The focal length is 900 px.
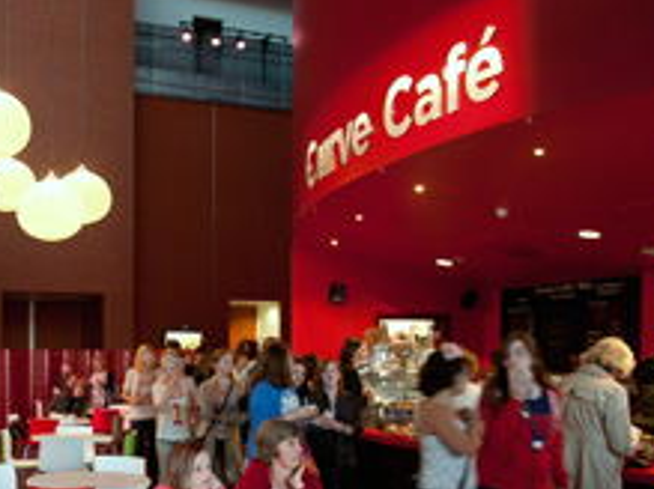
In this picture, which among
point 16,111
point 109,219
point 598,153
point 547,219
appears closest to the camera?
point 16,111

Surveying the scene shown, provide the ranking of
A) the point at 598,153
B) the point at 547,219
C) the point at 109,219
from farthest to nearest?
1. the point at 109,219
2. the point at 547,219
3. the point at 598,153

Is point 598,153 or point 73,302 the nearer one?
point 598,153

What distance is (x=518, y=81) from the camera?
5498 mm

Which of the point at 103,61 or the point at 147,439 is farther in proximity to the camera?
the point at 103,61

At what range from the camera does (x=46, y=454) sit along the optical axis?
6.17m

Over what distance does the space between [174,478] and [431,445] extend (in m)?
1.86

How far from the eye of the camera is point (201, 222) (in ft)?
53.4

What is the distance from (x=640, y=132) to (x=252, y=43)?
12.6 m

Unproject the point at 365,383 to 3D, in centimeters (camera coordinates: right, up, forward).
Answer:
(33, -131, 856)

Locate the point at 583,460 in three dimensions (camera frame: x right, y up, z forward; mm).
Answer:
(1438, -1270, 5494)

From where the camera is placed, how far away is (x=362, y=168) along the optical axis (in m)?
7.34

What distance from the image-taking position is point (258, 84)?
57.3ft

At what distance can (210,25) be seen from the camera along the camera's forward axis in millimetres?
16723

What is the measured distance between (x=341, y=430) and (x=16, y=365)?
8.63 m

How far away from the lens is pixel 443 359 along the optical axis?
5365 millimetres

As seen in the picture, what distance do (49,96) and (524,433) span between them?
453 inches

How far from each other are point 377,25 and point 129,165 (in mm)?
9027

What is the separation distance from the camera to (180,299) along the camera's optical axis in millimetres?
15896

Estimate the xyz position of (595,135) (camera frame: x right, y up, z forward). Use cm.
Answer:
(149, 59, 585)

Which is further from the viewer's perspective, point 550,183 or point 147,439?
point 147,439

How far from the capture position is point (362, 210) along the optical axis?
29.5ft

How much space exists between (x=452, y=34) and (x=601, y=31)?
1.15 meters
